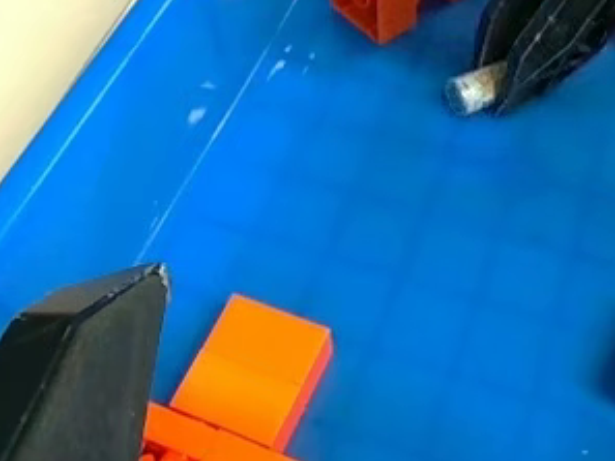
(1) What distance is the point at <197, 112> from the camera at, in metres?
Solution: 0.261 metres.
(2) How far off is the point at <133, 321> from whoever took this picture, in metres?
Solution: 0.091 metres.
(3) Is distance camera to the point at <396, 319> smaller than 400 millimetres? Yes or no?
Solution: Yes.
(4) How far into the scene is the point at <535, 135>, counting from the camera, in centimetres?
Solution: 26.2 centimetres.
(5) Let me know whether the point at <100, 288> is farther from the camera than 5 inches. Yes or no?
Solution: No.
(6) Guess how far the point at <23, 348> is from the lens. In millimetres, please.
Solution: 76 millimetres.
